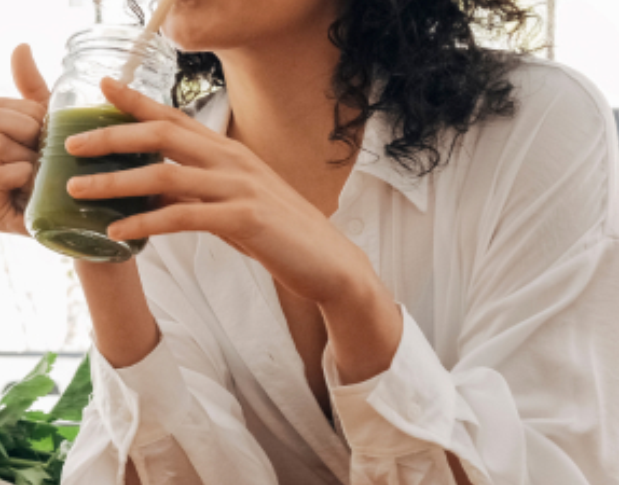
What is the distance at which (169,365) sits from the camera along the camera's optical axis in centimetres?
102

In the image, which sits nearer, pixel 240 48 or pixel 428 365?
pixel 428 365

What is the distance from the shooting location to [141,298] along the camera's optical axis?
3.28ft

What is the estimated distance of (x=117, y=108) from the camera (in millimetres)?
784

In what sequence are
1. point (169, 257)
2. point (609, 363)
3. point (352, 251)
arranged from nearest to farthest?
point (352, 251)
point (609, 363)
point (169, 257)

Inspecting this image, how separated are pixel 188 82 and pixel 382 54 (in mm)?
412

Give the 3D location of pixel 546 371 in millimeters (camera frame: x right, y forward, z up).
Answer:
(216, 991, -117)

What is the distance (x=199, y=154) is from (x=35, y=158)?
23cm

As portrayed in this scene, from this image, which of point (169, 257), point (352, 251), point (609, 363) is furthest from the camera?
point (169, 257)

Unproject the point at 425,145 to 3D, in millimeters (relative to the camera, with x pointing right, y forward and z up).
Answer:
(126, 1161, 106)

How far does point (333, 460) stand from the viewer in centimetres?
118

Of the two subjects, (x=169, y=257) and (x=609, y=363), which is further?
(x=169, y=257)

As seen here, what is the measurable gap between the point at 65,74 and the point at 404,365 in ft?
1.18

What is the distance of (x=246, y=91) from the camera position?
130 cm

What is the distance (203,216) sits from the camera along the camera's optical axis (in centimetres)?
77

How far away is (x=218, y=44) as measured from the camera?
1111mm

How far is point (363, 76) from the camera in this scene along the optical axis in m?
1.27

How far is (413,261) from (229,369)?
0.24 m

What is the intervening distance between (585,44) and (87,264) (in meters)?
6.25

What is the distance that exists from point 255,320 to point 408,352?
34cm

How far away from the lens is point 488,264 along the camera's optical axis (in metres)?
1.08

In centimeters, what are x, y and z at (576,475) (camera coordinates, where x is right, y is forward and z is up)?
(23, 96, -20)

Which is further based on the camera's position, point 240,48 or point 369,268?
point 240,48
